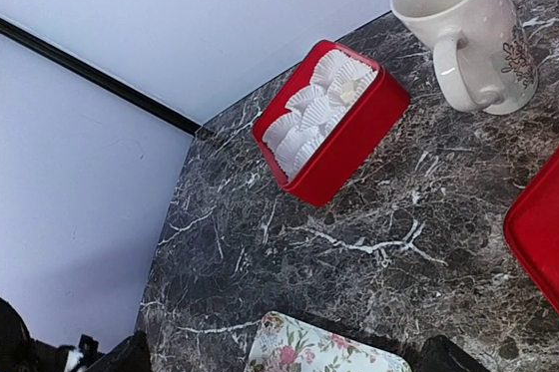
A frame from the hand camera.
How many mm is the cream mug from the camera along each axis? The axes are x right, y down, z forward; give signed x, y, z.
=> (126, -106, 192)
